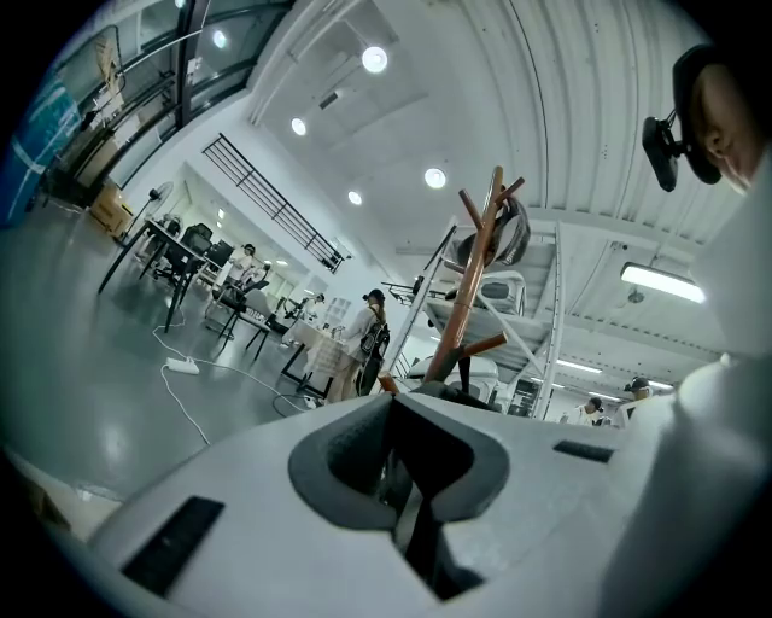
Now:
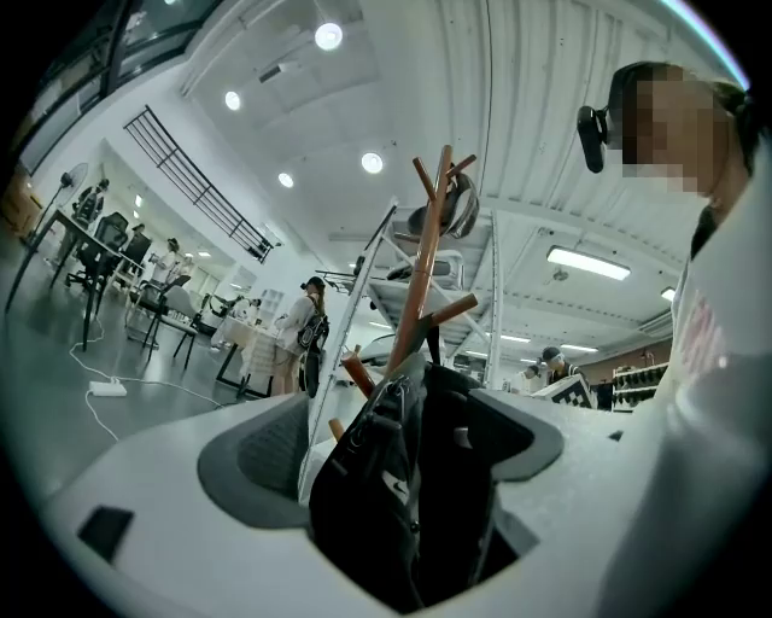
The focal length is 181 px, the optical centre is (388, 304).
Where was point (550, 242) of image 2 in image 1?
[624, 258]
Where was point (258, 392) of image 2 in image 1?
[317, 390]
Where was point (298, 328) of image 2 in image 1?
[361, 336]
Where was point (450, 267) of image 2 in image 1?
[508, 290]
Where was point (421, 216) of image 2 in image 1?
[470, 244]
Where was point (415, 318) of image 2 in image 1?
[450, 347]
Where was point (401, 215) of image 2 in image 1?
[461, 234]
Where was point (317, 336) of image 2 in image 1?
[379, 343]
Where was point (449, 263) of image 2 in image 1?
[507, 286]
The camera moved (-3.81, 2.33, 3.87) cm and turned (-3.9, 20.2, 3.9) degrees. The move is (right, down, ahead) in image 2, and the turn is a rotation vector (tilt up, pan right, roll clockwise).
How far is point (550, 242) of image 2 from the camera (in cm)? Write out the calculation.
In image 1: (624, 258)
Lens distortion: too large to triangulate
Depth by eye ≈ 171.5 cm
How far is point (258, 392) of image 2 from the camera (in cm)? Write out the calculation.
In image 1: (317, 390)
Lens distortion: too large to triangulate
Depth by eye ≈ 169.9 cm
